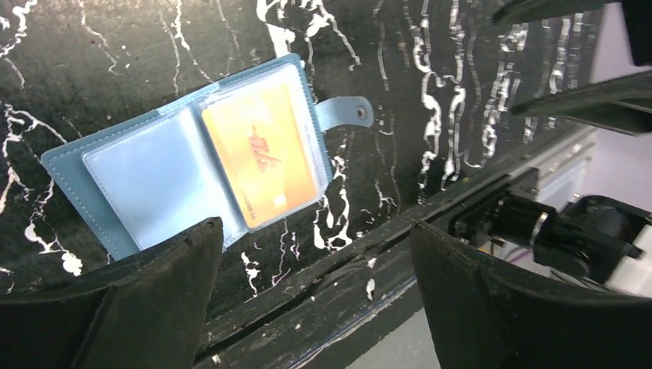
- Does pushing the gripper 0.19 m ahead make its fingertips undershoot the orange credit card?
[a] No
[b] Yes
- [a]
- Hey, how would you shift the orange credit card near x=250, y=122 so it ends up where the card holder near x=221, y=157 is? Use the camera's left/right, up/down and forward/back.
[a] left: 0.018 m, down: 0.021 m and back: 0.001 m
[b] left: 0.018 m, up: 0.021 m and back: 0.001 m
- [a]
